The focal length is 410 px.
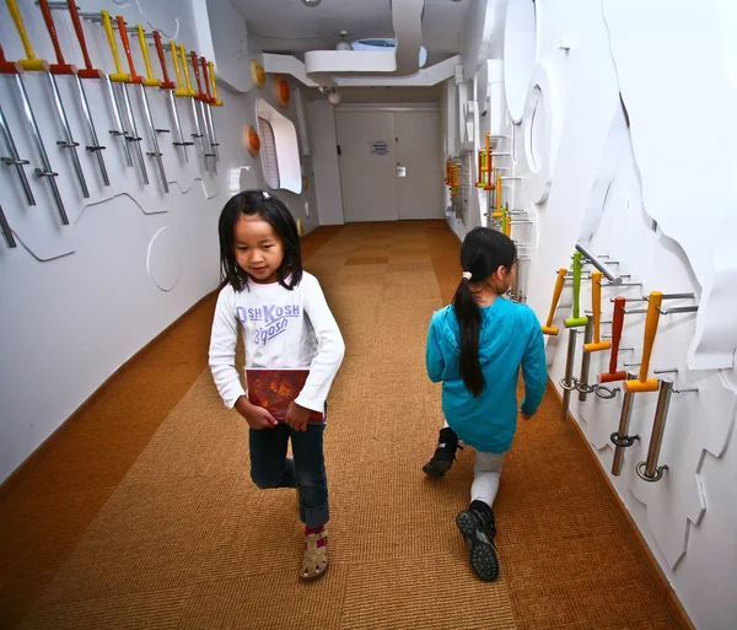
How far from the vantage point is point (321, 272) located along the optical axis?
14.3 feet

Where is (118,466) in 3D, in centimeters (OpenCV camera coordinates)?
(-99, 60, 162)

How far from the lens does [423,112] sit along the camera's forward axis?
289 inches

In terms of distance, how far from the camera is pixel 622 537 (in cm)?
118

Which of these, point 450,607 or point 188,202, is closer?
point 450,607

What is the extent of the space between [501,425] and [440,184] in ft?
23.8

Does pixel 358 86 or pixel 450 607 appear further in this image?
pixel 358 86

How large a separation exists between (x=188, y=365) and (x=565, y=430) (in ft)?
6.56

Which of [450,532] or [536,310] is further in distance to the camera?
[536,310]

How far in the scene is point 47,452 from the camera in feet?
5.66

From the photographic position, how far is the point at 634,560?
1116mm

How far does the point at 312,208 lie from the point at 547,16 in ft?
19.6

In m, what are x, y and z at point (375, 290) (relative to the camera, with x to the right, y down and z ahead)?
(0.06, -0.21, 3.54)

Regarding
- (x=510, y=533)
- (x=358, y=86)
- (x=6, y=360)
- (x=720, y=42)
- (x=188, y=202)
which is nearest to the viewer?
(x=720, y=42)

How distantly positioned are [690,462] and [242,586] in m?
1.16

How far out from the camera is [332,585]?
1.11 m

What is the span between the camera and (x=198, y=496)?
1439 millimetres

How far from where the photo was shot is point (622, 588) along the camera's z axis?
1050mm

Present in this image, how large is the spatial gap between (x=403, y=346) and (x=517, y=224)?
93cm

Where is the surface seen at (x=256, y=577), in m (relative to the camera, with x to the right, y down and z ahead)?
(-0.31, 0.73, 1.15)

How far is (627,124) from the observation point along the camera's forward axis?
1082mm

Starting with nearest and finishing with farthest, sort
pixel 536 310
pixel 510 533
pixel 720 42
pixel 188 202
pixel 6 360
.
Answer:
pixel 720 42, pixel 510 533, pixel 6 360, pixel 536 310, pixel 188 202

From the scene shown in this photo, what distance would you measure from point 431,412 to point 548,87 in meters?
1.37
